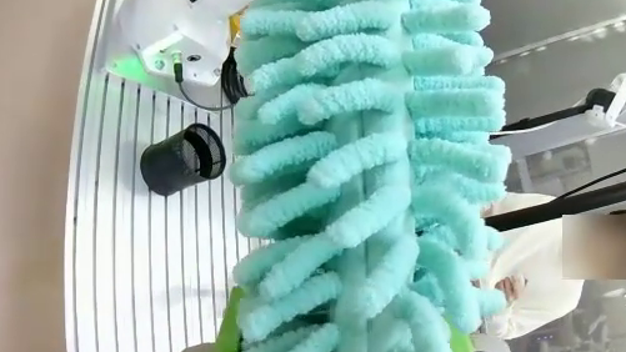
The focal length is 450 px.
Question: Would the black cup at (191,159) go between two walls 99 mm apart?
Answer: yes

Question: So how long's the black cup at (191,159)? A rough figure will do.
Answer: 12 cm

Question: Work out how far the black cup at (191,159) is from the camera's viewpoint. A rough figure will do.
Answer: 63 cm

